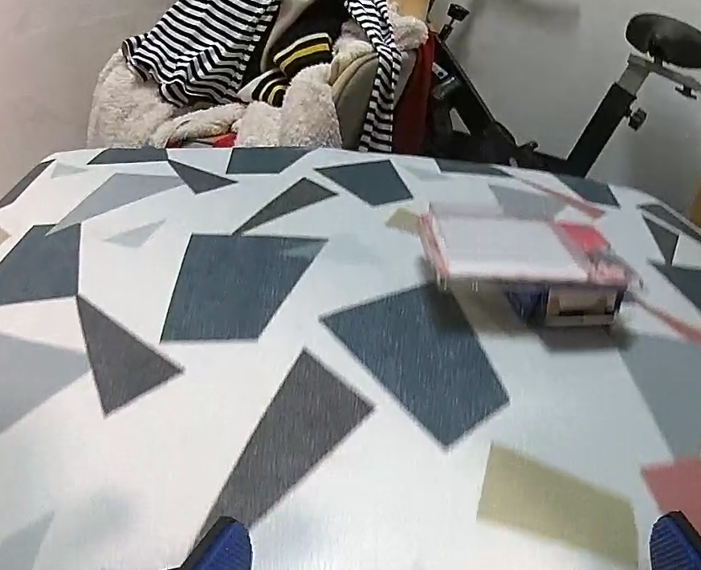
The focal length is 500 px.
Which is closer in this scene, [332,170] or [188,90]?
[332,170]

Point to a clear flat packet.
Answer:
[506, 249]

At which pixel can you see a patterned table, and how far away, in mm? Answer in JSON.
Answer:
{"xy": [305, 404], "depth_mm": 258}

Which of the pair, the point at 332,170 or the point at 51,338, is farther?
the point at 332,170

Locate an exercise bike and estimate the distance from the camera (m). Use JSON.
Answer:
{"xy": [606, 123], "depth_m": 0.990}

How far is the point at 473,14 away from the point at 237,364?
1.458 m

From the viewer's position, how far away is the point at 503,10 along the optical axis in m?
1.288

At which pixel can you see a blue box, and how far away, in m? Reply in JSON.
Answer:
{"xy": [572, 303], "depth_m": 0.325}

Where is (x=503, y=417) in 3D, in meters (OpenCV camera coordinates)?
(0.084, 0.073, 0.257)

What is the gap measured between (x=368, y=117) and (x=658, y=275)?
55.0 centimetres

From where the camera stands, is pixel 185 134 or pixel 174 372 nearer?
pixel 174 372

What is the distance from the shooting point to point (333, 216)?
460 mm

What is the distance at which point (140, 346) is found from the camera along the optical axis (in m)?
0.288

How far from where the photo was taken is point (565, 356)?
30.9 cm

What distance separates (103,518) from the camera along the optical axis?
0.187 meters

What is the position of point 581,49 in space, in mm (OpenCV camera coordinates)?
(603, -701, 1182)

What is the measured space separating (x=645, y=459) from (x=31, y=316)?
417 millimetres

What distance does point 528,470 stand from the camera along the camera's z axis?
226mm

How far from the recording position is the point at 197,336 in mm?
299

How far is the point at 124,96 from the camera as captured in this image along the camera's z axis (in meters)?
0.862

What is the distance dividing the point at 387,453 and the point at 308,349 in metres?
0.088
